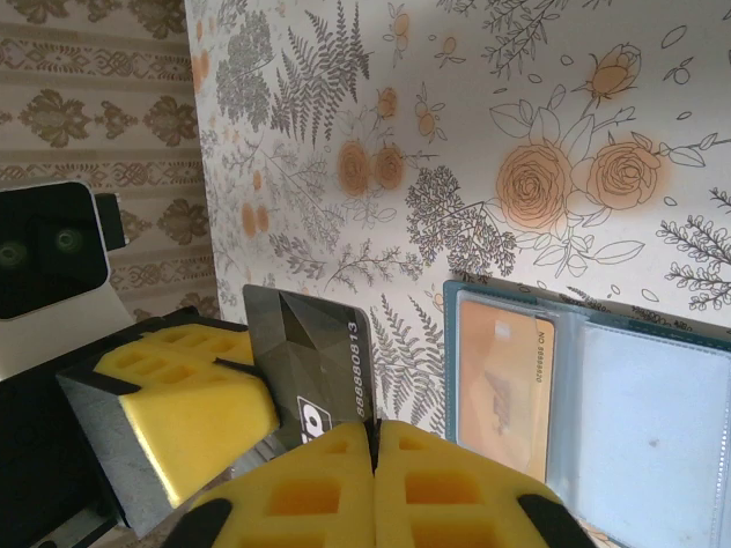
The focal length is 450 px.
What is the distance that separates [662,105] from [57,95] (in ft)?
2.115

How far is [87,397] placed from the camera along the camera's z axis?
0.422 feet

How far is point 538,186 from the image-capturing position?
0.207 meters

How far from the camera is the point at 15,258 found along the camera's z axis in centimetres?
15.0

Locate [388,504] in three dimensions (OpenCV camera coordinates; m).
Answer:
(0.003, 0.032, 0.062)

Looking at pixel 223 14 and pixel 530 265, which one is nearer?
pixel 530 265

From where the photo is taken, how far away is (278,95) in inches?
15.67

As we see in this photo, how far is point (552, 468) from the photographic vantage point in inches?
8.46

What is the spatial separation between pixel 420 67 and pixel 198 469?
228mm

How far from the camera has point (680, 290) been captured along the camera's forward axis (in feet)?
0.545

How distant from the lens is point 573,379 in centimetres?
19.8

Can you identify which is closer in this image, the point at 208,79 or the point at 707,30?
the point at 707,30

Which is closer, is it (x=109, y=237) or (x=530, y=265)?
(x=109, y=237)

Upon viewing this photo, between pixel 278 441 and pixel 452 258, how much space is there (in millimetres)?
161

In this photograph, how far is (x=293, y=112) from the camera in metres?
0.382

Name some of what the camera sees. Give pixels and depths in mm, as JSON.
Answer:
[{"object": "dark grey card", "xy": [308, 355], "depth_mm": 105}]

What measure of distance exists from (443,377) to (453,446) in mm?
210

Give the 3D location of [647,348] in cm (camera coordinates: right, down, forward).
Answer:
(10.8, 2.8, 17.0)
